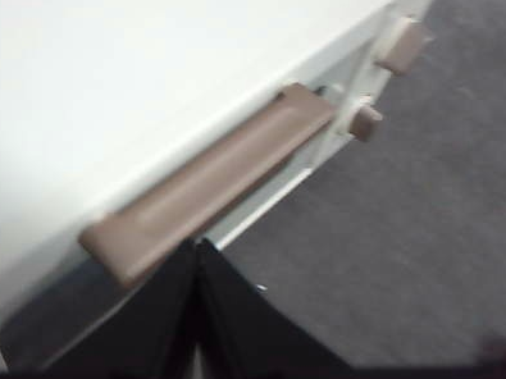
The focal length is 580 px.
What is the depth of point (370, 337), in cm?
41.3
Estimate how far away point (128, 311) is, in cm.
9.6
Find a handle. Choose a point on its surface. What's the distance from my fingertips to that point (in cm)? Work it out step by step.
Where the fingertips would meet: pixel (200, 281), depth ≈ 12.3 cm
Handle: pixel (132, 237), depth ≈ 22.6 cm
Ahead = object depth − fingertip depth = 22.6 − 12.3 = 10.3 cm
Right of the fingertips ≈ -2.6 cm
Down from the fingertips ≈ 0.8 cm
Total distance = √(ahead² + right² + down²) = √(10.3² + (-2.6)² + 0.8²) = 10.7 cm
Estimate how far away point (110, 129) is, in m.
0.24
